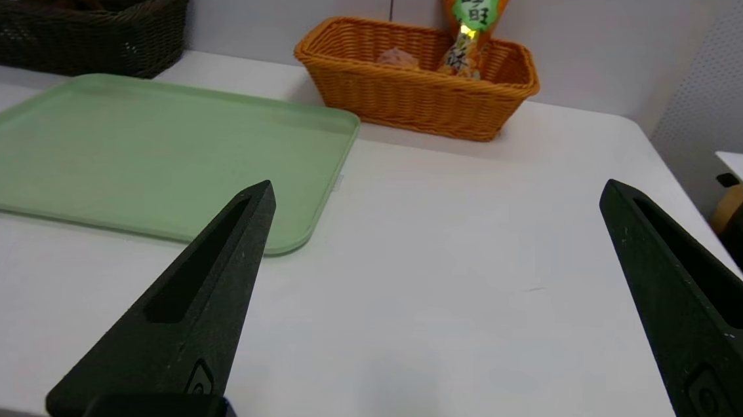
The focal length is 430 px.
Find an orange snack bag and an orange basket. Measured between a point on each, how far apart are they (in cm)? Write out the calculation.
Orange snack bag: pixel (482, 12), depth ~ 54.2 cm
Orange basket: pixel (423, 100), depth ~ 51.0 cm
Offset across the image ~ 14.4 cm
Depth offset = 54.2 - 51.0 = 3.2 cm
Distance = sqrt(offset across the image**2 + depth offset**2) = sqrt(14.4**2 + 3.2**2) = 14.8 cm
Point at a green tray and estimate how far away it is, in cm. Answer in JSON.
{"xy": [126, 154], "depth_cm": 44.4}
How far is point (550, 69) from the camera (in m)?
0.644
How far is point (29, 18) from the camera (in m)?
0.498
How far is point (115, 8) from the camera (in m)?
0.648
